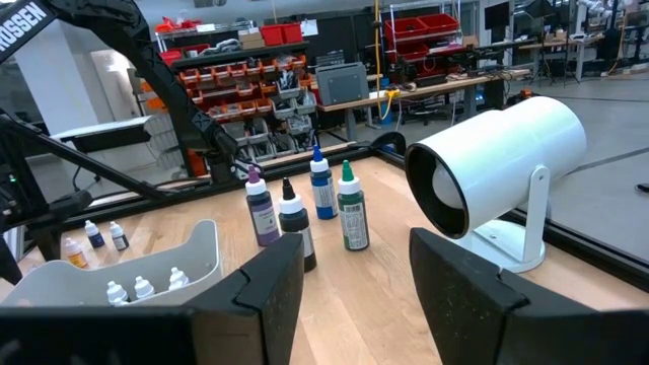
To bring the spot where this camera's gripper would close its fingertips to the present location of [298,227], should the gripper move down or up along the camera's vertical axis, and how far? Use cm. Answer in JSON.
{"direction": "down", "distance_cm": 3.3}

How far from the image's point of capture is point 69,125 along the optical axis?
11.409ft

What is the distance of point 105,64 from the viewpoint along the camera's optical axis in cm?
357.5

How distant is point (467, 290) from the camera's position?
0.07m

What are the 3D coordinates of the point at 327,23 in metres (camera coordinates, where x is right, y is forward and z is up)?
(0.010, 3.495, 1.709)

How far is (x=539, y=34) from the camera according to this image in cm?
394.6

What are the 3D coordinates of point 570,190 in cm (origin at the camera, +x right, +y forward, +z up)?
(161.5, 214.9, -4.2)

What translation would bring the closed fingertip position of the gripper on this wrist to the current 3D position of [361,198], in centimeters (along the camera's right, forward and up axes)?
(3.4, 30.5, 0.0)

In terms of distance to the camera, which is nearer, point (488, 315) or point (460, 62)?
point (488, 315)

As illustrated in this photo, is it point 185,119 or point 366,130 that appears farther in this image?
point 366,130

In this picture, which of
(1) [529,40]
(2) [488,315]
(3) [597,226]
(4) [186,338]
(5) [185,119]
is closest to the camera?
(4) [186,338]

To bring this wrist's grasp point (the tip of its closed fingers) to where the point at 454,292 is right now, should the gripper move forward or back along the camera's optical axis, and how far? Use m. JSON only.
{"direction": "back", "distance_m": 0.033}

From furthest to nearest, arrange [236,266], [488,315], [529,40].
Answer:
[529,40]
[236,266]
[488,315]

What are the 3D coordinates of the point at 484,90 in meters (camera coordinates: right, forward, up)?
(1.615, 3.336, 0.950)

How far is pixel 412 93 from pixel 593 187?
4.550 ft

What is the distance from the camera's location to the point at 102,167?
25.56 inches

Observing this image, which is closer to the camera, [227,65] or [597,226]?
[597,226]

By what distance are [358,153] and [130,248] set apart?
51.8cm

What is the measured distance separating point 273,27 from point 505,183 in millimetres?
2257

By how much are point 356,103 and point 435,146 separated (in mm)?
2148

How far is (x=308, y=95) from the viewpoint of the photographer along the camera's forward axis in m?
2.37

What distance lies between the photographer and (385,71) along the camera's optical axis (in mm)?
3210

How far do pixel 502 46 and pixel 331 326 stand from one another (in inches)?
155.55

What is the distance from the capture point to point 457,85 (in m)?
2.77

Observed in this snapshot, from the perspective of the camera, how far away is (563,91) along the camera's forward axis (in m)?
4.51

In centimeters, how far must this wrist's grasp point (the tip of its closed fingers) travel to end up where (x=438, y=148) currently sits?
22.5

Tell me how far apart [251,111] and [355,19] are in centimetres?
193.6
